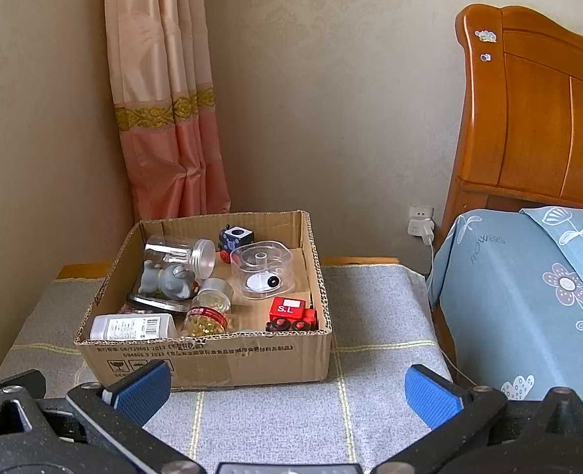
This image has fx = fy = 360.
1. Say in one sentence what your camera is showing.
An open cardboard box holding jars, bottles and small toys sits on a cloth-covered surface, with a curtain behind it and a bed to the right.
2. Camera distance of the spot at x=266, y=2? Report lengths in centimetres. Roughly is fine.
The camera is 87 cm from the spot at x=266, y=2.
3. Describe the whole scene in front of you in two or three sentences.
You are looking at a surface covered with a grey cloth, where an open cardboard box holds clear containers, a white bottle, a grey toy and a red toy vehicle. Behind it are a plain wall, a pink curtain with a gold band and a white electrical outlet with something plugged in. On the right is a wooden headboard beside light blue bedding with a flower pattern, and dark gripper fingers with blue pads show at the bottom.
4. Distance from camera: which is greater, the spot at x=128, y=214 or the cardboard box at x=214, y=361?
The spot at x=128, y=214 sits farther back.
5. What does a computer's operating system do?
It manages the computer's hardware and lets other programs run on it.
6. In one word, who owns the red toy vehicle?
Unknown
